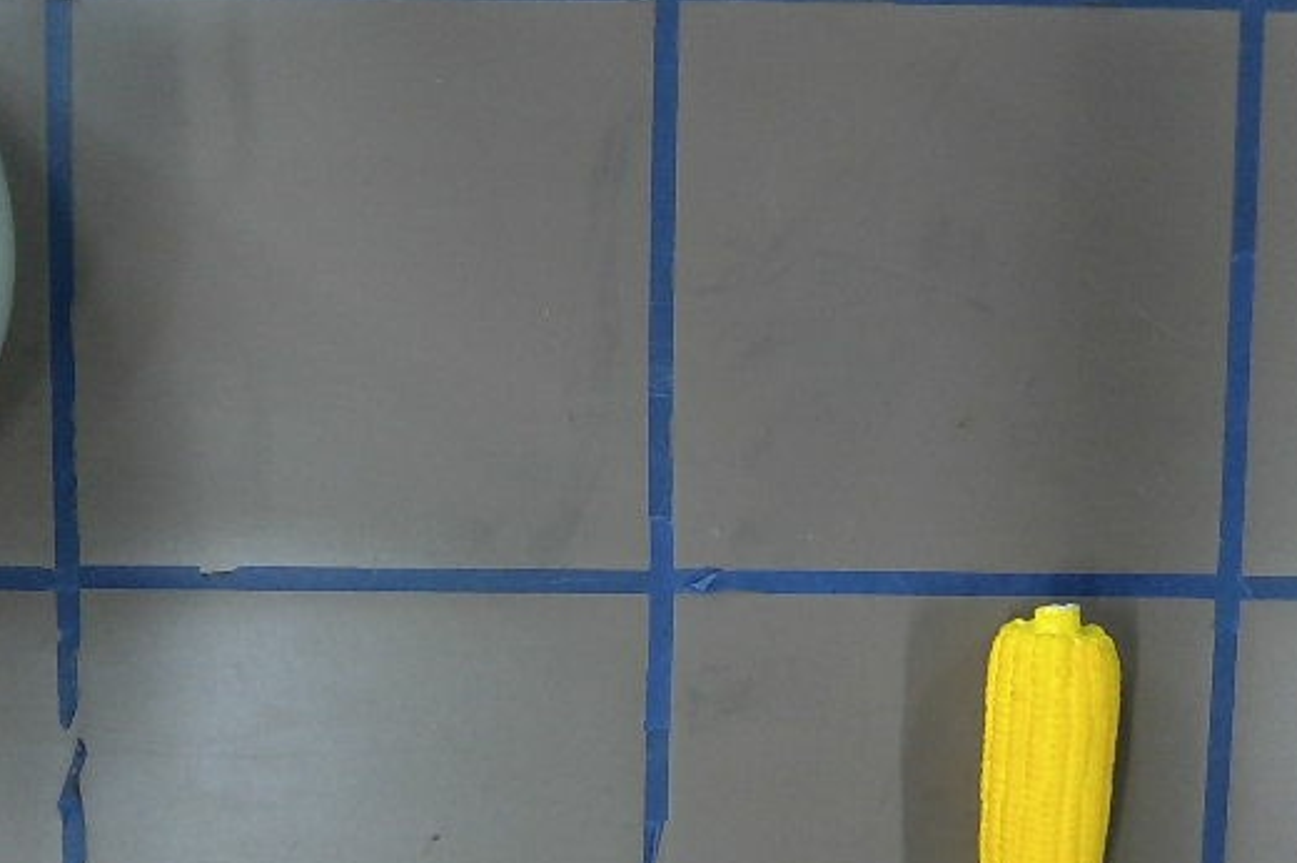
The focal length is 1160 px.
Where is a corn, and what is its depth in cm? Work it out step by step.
Location: (1051, 697)
Endpoints: (980, 831), (1102, 838)
Size in the image = √((1102 − 980)² + (838 − 831)²) = 122 px
Physical size ≈ 4.6 cm
Distance = focal length × physical size / size in the image = 1160 × 4.6 / 122 = 43.7 cm
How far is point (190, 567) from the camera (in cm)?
47.6
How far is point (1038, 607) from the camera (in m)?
0.48
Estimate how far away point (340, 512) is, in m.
0.47
